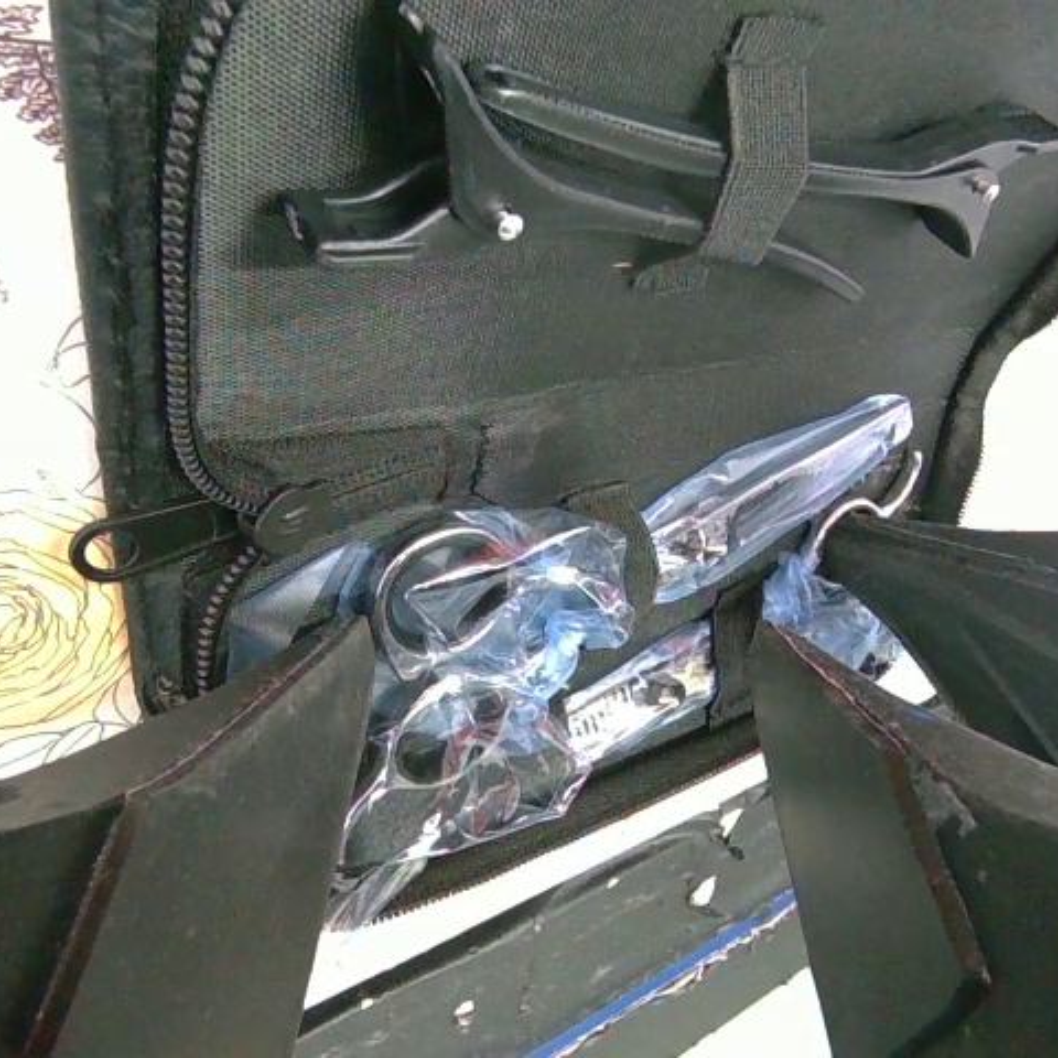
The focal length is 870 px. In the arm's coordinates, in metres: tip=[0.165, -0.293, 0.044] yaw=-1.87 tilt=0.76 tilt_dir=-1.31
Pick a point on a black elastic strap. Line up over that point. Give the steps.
Black elastic strap: at (765, 177)
Where the gripper would land: (507, 601)
Error right in the image ≈ 0.025 m
Error up in the image ≈ 0.074 m
Image right, in the arm's axes = (cos(yaw), sin(yaw)) = (cos(-1.87), sin(-1.87)) = (-0.295, -0.956)
Image up, in the arm's axes = (-sin(yaw), cos(yaw)) = (0.956, -0.295)
Move = error right × image right + error up × image up = 0.025 × (-0.295, -0.956) + 0.074 × (0.956, -0.295) = (0.063, -0.046) m
New position = tip + move = (0.165, -0.293) + (0.063, -0.046) = (0.228, -0.339) m
Distance to move = √(0.063² + (-0.046)²) = 0.078 m
Lined up before the move (within 0.02 m)? 0.078 ≥ 0.02, so no
